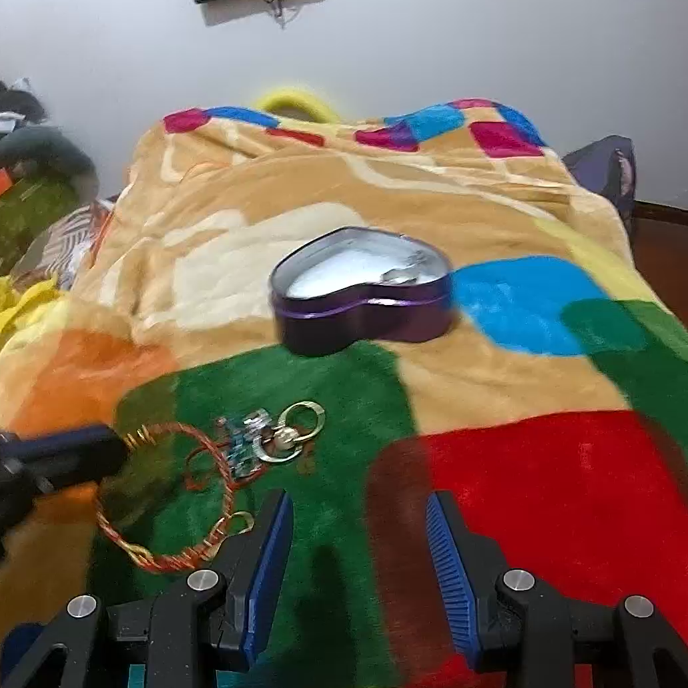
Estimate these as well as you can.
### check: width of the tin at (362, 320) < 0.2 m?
Yes.

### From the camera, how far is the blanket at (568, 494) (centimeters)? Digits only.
14.2

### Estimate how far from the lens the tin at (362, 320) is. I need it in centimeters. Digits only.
21.0

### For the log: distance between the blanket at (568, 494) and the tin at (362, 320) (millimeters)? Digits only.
130

